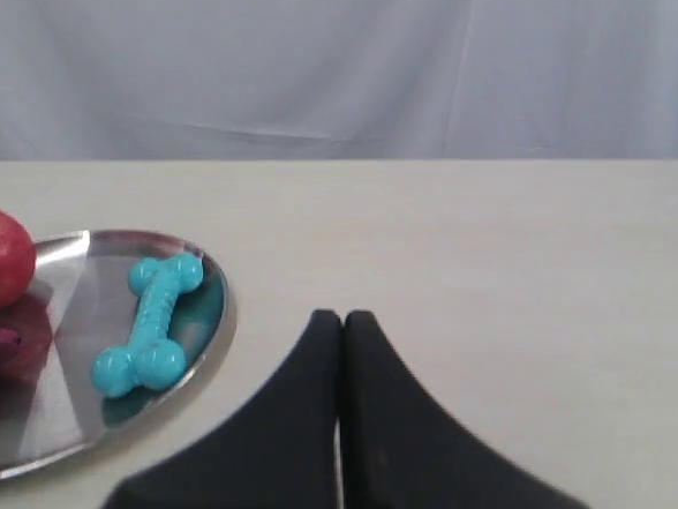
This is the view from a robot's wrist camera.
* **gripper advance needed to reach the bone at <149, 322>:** 25.4 cm
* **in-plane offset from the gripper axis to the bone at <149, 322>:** left by 12.7 cm, down by 14.4 cm
